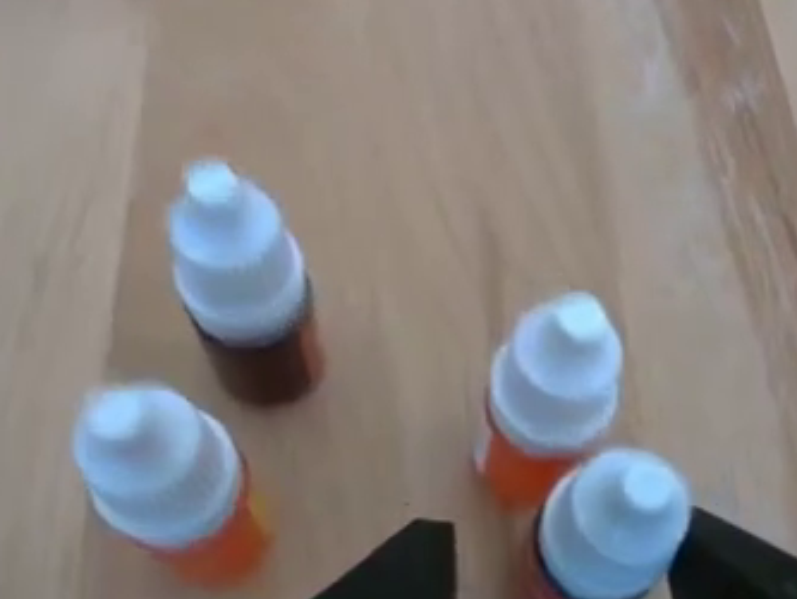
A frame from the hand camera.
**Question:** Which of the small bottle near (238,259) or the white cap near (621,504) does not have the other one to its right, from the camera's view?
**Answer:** The white cap.

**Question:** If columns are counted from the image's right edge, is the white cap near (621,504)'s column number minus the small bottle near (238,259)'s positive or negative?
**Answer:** Negative.

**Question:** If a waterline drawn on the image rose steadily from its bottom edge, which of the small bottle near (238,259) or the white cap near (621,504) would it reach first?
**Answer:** The white cap.

